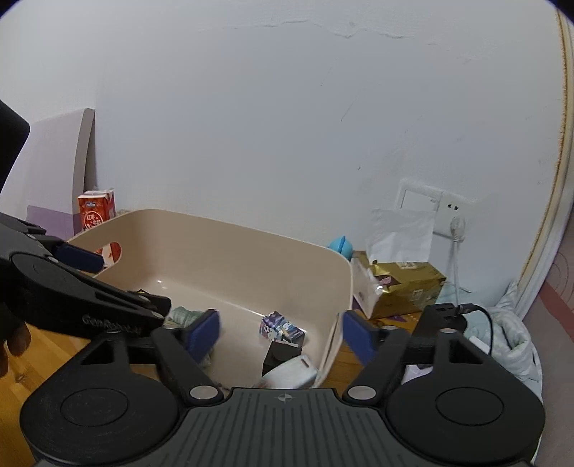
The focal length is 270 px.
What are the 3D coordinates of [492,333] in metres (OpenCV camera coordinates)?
(0.257, 0.100, 0.251)

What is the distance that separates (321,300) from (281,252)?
7.2 cm

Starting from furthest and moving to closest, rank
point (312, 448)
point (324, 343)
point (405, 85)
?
point (405, 85)
point (324, 343)
point (312, 448)

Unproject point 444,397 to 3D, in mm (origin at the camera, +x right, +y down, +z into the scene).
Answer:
(38, 35, 50)

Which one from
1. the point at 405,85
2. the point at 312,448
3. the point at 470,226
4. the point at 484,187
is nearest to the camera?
the point at 312,448

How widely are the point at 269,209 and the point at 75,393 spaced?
0.526m

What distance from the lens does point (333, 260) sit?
0.932ft

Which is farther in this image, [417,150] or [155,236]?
[417,150]

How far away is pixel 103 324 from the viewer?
0.333 feet

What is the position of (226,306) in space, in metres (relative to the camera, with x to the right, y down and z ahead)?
(-0.082, 0.072, 0.353)

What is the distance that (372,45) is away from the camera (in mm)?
366

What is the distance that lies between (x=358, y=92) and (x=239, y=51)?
0.249 m

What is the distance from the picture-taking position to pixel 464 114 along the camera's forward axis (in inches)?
15.03

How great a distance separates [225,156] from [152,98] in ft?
0.793

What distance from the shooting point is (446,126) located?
40.4cm

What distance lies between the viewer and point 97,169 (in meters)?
0.600

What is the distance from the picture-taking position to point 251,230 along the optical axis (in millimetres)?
310

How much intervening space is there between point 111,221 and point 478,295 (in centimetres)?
74.7

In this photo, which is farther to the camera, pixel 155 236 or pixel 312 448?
pixel 155 236

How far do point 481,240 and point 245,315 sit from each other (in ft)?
1.689

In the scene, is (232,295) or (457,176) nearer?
(232,295)

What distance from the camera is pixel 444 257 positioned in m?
0.511

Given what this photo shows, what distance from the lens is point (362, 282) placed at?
0.390m
